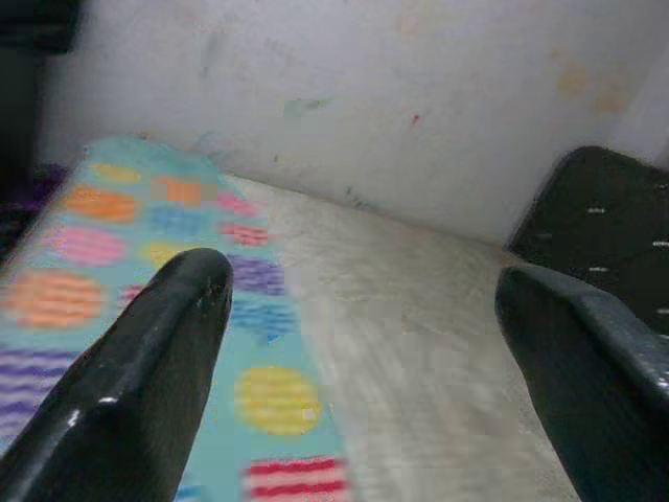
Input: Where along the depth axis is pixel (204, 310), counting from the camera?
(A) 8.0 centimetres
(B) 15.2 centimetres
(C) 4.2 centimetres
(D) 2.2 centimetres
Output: (A) 8.0 centimetres
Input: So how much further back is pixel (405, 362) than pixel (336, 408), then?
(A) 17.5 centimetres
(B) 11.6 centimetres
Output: (A) 17.5 centimetres
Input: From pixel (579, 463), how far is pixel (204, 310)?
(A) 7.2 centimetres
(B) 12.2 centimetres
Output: (A) 7.2 centimetres
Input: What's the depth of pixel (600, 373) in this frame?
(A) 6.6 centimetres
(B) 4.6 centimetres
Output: (A) 6.6 centimetres
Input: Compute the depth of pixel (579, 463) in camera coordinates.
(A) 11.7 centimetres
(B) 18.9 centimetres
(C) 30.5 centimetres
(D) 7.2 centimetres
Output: (D) 7.2 centimetres
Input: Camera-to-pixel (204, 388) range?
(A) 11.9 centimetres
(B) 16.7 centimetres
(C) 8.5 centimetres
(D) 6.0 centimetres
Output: (C) 8.5 centimetres
